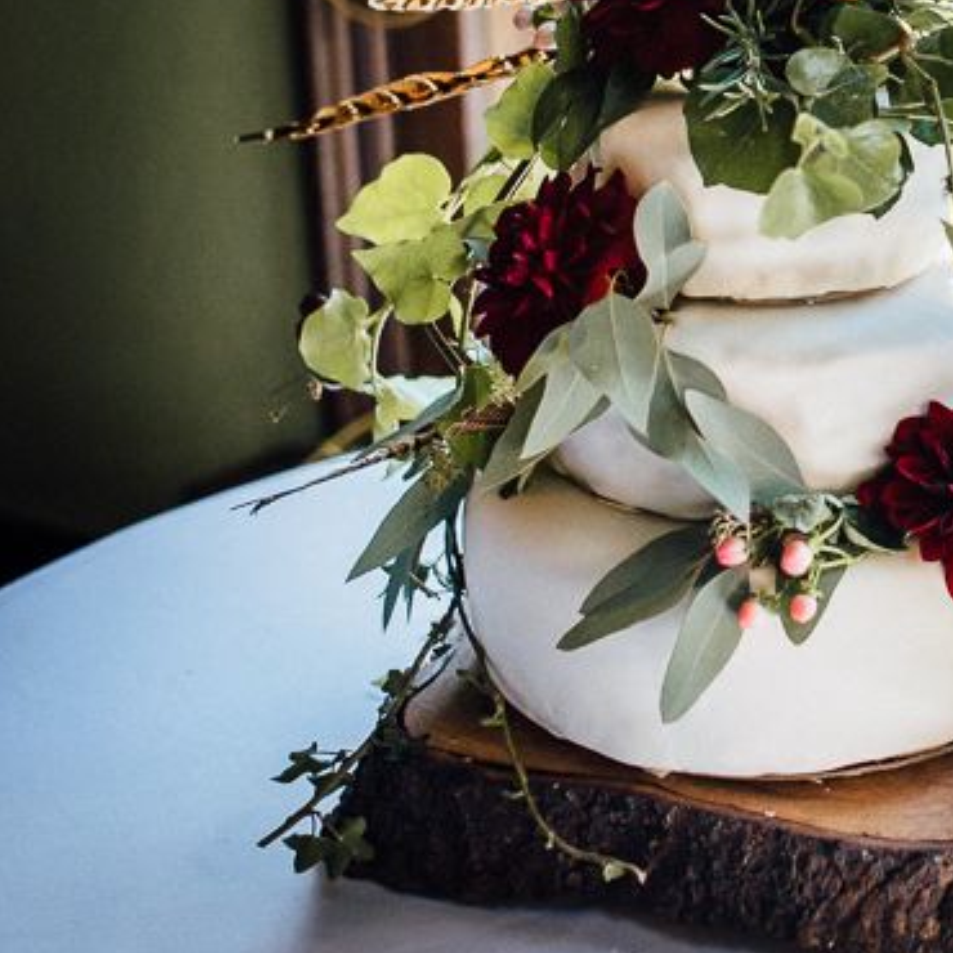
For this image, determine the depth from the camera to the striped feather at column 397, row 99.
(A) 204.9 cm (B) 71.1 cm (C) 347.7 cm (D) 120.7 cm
(D) 120.7 cm
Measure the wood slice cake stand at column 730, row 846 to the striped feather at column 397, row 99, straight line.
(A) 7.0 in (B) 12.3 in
(B) 12.3 in
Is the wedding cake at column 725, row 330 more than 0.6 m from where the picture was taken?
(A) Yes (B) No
(A) Yes
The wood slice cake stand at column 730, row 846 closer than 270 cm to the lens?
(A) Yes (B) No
(A) Yes
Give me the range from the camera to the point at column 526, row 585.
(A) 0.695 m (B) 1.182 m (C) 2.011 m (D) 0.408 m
(B) 1.182 m
